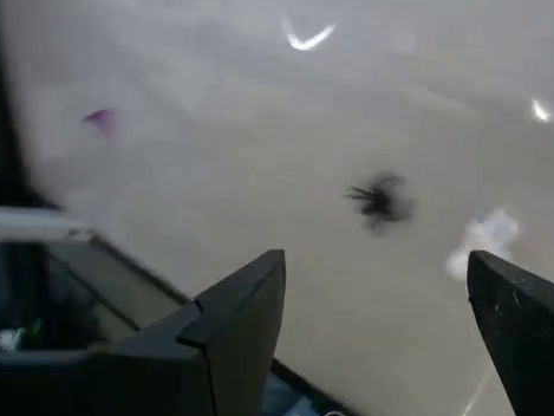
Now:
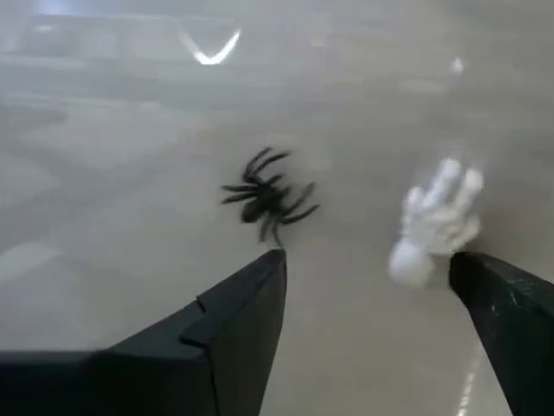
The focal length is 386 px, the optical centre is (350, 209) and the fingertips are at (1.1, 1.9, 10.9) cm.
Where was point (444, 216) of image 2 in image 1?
[489, 243]
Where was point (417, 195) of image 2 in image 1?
[474, 223]
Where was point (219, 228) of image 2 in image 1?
[340, 213]
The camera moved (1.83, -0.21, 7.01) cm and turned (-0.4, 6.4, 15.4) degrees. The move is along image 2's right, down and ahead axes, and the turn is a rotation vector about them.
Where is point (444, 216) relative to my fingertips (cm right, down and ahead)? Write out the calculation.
Same point in image 1: (489, 243)
Lens distortion: small
With the camera's turn undone = (489, 243) rotated by (0.4, -6.4, -15.4) degrees = (446, 208)
Shift in y = 208 - 216 = -8 px, too small to triangulate
Depth by eye ≈ 9.8 cm
Right of the camera = (x - centre x) × depth / focal length = (444 - 350) × 9.8 / 386 = 2.4 cm
Down from the camera = (y - centre y) × depth / focal length = (216 - 209) × 9.8 / 386 = 0.2 cm
From the fingertips = (right, down, depth) - fingertips = (2.4, 0.2, 9.8) - (1.1, 1.9, 10.9) = (1.3, -1.7, -1.1) cm
Would closing now pinch that exact spot? no
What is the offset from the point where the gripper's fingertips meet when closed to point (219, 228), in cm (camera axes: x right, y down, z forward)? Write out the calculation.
Same point in image 1: (340, 213)
Lens distortion: small
With the camera's turn undone = (340, 213) rotated by (0.4, -6.4, -15.4) degrees = (298, 219)
Shift in x = 298 - 219 = 79 px
Pixels from centre = 298 - 350 = -52 px
Depth = (focal length × move right - pixels from centre × move ahead) / shift = (386 × 1.83 - (-52) × 7.01) / 79 = (706.38 - (-364.52)) / 79 = 1070.9 / 79 = 13.6 cm
Right of the camera = (x - centre x) × depth / focal length = (219 - 350) × 13.6 / 386 = -4.6 cm
Down from the camera = (y - centre y) × depth / focal length = (228 - 209) × 13.6 / 386 = 0.7 cm
From the fingertips = (right, down, depth) - fingertips = (-4.6, 0.7, 13.6) - (1.1, 1.9, 10.9) = (-5.7, -1.2, 2.7) cm
Would closing now pinch that exact spot? no
